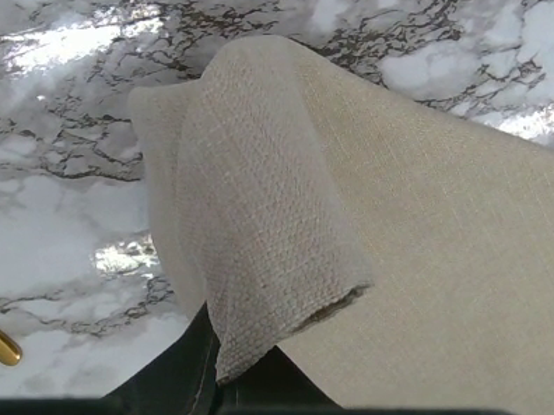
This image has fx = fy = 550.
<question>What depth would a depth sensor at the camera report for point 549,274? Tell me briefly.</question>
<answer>I'd estimate 0.266 metres.</answer>
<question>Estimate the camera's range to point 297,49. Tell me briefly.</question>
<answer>It's 0.208 metres away.</answer>
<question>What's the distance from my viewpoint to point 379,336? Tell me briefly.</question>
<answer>It's 0.263 metres away.</answer>
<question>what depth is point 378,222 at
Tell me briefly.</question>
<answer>It's roughly 0.241 metres from the lens.</answer>
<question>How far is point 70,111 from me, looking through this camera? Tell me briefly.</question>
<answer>The depth is 0.210 metres.</answer>
